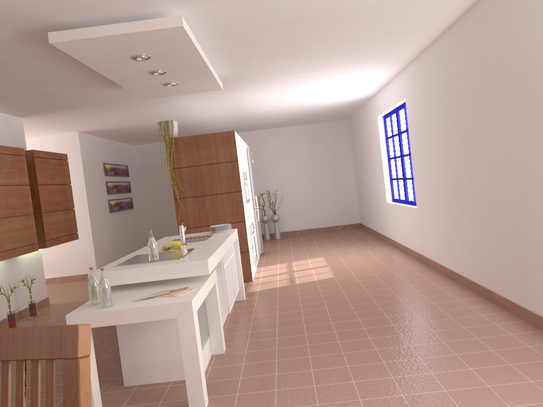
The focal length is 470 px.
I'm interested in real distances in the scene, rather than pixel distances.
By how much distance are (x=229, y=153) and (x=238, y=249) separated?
150 centimetres

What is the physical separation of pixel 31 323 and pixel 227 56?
3.72 metres

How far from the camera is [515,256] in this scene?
3615mm

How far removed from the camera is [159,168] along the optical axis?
35.7ft

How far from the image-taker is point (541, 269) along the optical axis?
3261mm

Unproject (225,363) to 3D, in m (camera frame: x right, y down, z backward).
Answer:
(-0.33, 1.16, -3.41)

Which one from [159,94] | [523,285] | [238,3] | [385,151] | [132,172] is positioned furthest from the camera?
[132,172]

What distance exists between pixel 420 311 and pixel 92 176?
6.26 m

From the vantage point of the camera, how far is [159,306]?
8.86ft

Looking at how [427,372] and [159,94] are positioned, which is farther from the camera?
[159,94]

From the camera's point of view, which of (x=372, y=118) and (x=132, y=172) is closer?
(x=372, y=118)

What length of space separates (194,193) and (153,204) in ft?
16.7

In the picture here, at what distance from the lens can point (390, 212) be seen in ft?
25.3

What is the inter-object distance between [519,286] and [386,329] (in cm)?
106

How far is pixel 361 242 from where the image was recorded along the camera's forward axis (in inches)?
335

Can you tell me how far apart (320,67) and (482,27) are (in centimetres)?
197

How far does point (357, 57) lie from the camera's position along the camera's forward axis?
5.08m

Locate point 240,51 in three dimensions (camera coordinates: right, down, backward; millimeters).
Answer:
(-285, -1400, -4317)

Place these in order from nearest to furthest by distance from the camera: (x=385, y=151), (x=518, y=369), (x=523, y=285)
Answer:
(x=518, y=369) < (x=523, y=285) < (x=385, y=151)

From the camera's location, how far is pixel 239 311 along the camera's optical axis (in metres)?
4.78

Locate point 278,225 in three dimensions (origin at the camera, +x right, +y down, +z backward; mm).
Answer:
(166, 510, -10909)

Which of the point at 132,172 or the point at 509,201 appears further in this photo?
the point at 132,172

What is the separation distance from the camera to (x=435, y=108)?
501 centimetres
